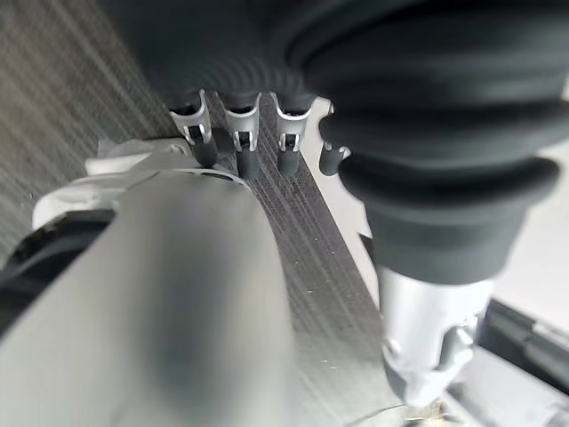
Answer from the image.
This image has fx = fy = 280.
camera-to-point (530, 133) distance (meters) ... 0.08
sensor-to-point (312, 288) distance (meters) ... 0.83
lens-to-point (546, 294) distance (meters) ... 0.30
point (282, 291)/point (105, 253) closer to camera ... point (105, 253)
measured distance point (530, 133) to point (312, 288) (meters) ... 0.78
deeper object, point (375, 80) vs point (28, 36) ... point (28, 36)
